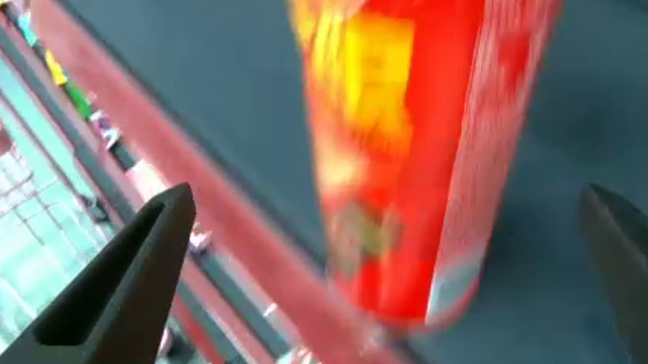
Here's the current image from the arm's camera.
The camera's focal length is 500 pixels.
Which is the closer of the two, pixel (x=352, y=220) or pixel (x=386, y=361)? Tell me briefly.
Of pixel (x=386, y=361) and pixel (x=352, y=220), the one nearer the lens is pixel (x=352, y=220).
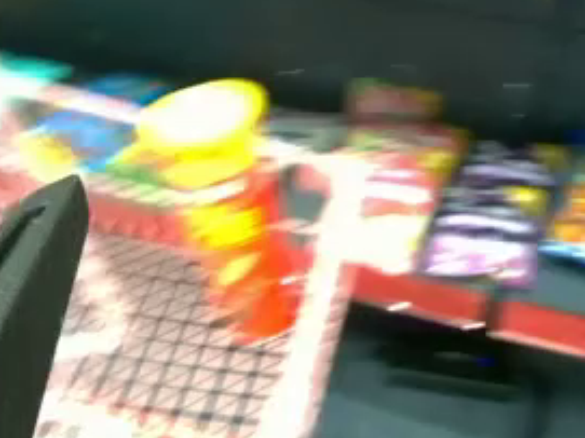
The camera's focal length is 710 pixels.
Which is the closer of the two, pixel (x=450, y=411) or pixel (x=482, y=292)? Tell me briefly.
Of pixel (x=482, y=292) and pixel (x=450, y=411), the one nearer the lens is pixel (x=482, y=292).
